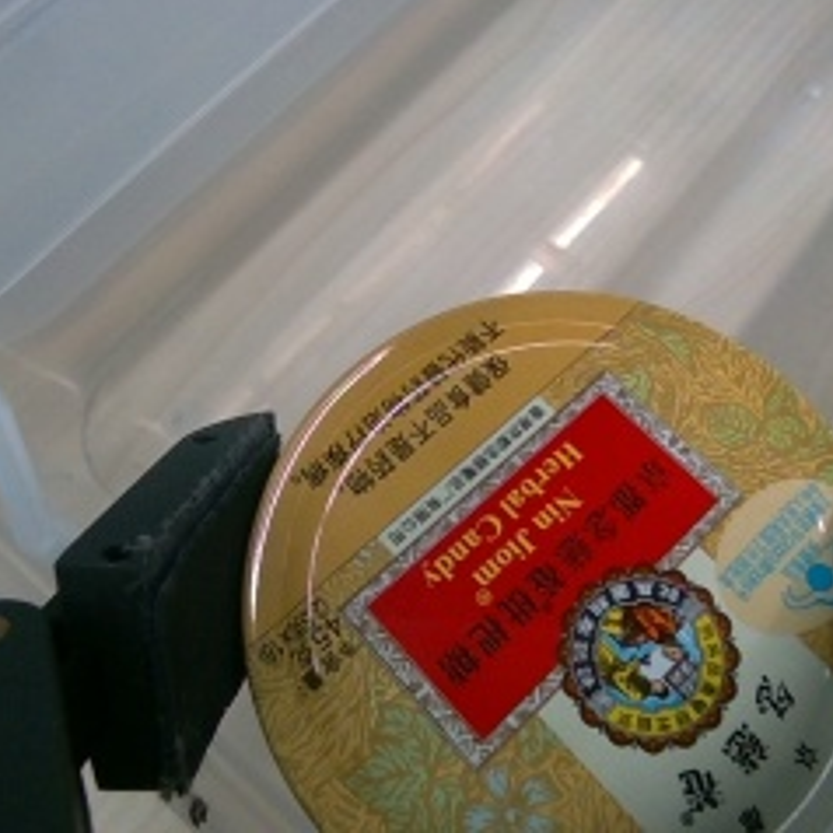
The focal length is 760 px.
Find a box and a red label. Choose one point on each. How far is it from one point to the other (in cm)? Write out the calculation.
Box: pixel (117, 201), depth ~ 23.7 cm
Red label: pixel (603, 502), depth ~ 7.9 cm
Difference in the image plane ~ 14.9 cm
Depth difference = 23.7 - 7.9 = 15.8 cm
Total distance = sqrt(difference in the image plane**2 + depth difference**2) = sqrt(14.9**2 + 15.8**2) = 21.7 cm
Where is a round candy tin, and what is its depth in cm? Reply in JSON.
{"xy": [572, 621], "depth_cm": 7.5}
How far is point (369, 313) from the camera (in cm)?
22.2
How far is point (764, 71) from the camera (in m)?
0.253
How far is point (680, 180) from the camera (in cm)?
23.7
